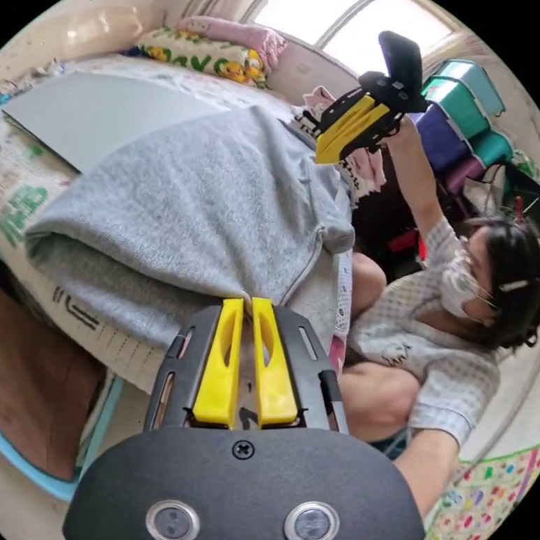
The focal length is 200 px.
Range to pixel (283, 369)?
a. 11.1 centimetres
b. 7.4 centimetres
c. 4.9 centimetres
b.

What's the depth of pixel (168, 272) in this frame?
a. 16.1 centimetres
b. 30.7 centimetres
a.

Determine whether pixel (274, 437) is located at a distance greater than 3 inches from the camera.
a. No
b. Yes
a.

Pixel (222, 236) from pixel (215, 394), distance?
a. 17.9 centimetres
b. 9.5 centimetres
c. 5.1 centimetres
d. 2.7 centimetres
a.

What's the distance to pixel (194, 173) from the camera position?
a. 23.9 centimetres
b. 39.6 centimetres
a.

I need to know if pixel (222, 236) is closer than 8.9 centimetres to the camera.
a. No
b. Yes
a.

